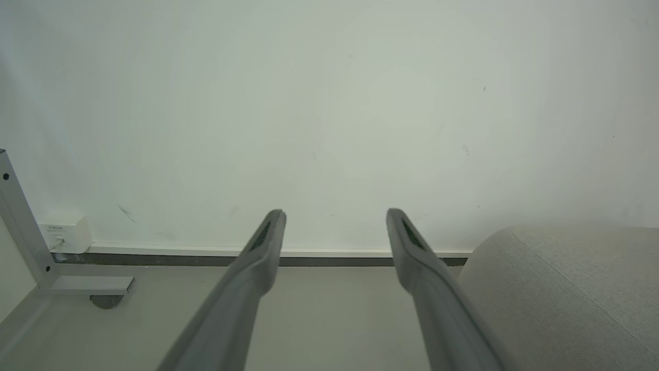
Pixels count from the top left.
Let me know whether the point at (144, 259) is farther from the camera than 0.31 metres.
yes
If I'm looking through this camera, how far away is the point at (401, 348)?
0.617 metres
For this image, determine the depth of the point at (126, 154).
0.561 metres
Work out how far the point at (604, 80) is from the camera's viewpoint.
0.641 metres
